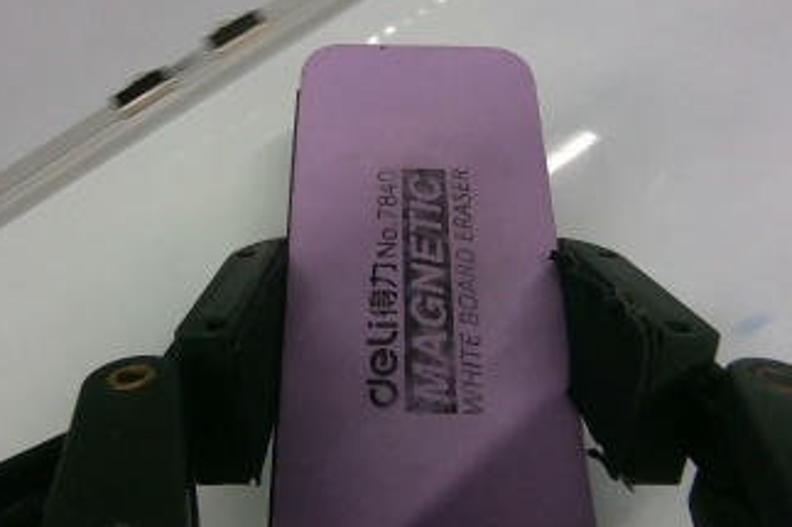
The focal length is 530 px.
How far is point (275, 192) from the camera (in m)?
0.145
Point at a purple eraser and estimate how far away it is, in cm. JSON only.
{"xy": [430, 464], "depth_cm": 7.8}
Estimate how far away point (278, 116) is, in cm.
15.4
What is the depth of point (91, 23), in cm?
19.0
